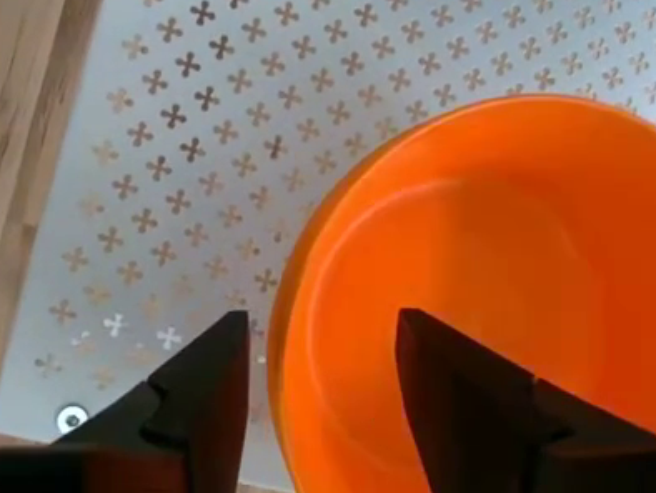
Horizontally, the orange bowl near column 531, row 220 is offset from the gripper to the right.
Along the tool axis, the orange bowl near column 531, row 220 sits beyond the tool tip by 45 millimeters.
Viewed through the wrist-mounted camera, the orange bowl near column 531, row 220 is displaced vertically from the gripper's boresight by 9 millimeters up.
